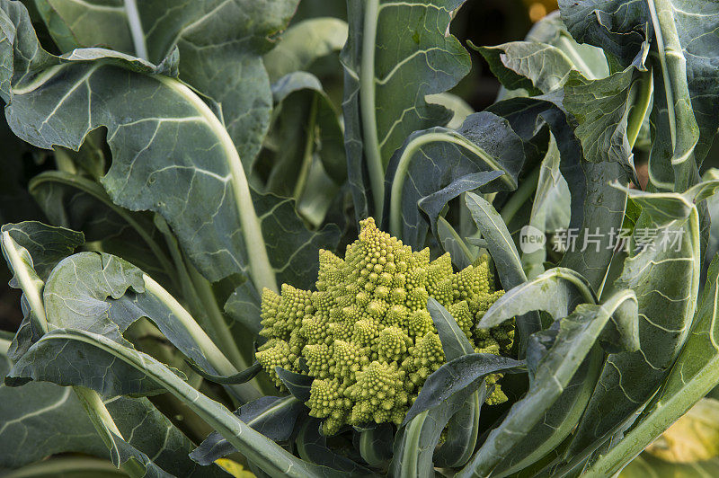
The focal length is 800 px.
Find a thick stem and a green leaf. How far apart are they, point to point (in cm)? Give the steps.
Thick stem: pixel (240, 192), depth ≈ 55.5 cm
Green leaf: pixel (656, 314), depth ≈ 42.8 cm
Offset in the image plane ≈ 25.3 cm
Depth offset = 55.5 - 42.8 = 12.7 cm
Total distance = √(offset in the image plane² + depth offset²) = √(25.3² + 12.7²) = 28.3 cm
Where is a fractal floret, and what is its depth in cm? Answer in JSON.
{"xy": [375, 327], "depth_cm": 44.9}
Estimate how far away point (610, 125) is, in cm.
46.3
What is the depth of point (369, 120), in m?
0.570
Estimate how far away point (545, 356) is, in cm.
37.5
